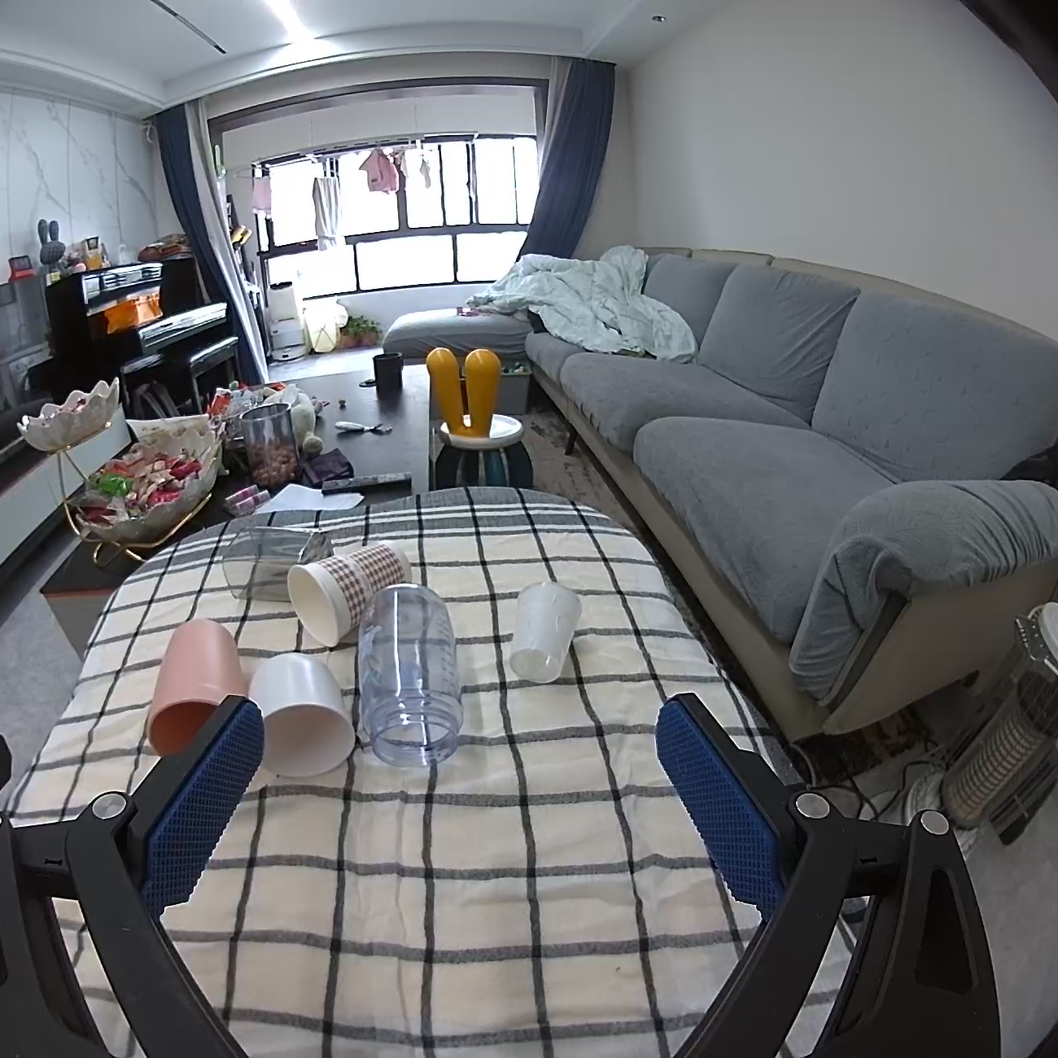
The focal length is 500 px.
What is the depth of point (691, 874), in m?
0.229
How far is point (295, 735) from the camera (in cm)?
28.7
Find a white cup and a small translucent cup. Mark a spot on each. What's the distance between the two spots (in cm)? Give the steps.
White cup: at (303, 712), depth ≈ 28.1 cm
Small translucent cup: at (544, 631), depth ≈ 36.0 cm
Gap across the image ≈ 16.0 cm
Depth gap = 36.0 - 28.1 = 7.9 cm
Straight-line distance = √(gap across the image² + depth gap²) = √(16.0² + 7.9²) = 17.8 cm
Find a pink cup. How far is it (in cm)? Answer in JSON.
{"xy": [197, 679], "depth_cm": 29.0}
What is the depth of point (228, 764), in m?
0.090
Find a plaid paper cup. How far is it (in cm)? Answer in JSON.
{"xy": [347, 582], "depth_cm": 39.4}
